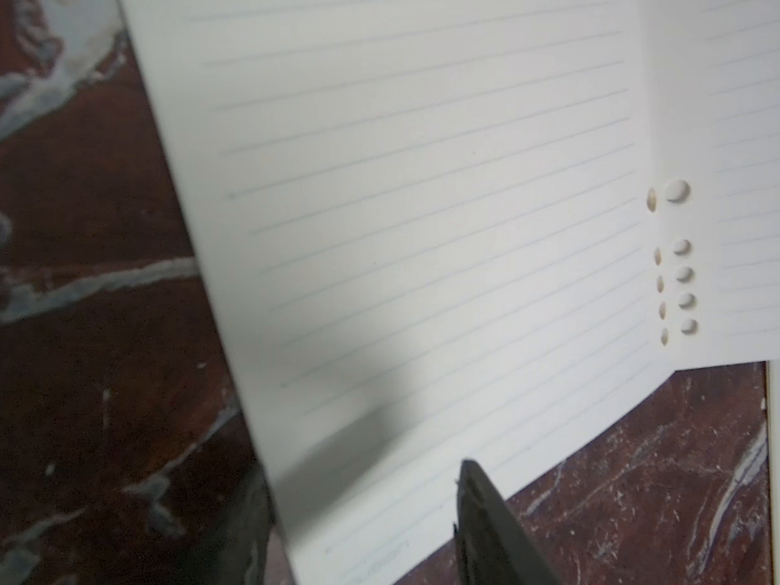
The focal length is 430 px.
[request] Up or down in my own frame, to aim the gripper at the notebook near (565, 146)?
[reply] Up
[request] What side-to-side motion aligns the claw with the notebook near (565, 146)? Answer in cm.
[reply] Right by 6 cm
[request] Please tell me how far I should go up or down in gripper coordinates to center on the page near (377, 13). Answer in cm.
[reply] Up by 9 cm
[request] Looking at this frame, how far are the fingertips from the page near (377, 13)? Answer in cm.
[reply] Approximately 10 cm
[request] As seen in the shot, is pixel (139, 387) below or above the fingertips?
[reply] Above
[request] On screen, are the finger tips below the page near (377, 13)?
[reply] Yes
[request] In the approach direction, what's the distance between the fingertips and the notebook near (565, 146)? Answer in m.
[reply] Approximately 0.06 m
